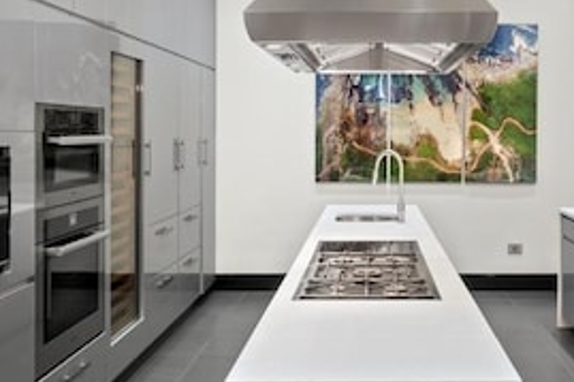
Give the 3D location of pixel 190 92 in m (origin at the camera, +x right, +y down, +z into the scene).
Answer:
(-0.71, -0.77, 5.24)

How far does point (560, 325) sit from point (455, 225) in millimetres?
1358

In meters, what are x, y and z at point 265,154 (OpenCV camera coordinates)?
(-0.16, -0.34, 6.02)

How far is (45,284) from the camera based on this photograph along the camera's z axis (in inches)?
118

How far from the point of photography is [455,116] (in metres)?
5.72

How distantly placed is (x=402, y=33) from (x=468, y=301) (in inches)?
36.4

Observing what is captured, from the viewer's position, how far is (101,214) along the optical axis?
3557mm

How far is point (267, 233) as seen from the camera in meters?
6.09

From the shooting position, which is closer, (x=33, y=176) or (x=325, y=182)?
(x=33, y=176)

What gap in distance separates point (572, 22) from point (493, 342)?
15.3ft

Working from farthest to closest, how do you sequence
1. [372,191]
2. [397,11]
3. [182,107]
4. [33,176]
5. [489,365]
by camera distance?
[372,191], [182,107], [33,176], [397,11], [489,365]

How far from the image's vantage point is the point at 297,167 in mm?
5993

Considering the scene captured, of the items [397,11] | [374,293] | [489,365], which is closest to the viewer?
[489,365]

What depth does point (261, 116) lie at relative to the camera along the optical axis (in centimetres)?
599

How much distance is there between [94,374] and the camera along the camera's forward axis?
3.55 meters

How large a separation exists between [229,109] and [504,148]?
246 cm

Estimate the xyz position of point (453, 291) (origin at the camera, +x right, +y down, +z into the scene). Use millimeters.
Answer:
(599, 353, 2363)

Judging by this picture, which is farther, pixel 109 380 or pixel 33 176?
pixel 109 380

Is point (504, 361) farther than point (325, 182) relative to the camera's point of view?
No

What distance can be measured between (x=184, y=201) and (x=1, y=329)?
8.38 feet

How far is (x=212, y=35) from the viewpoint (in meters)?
5.83

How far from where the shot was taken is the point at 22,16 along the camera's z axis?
2693 mm

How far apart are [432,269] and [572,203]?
3.58 meters
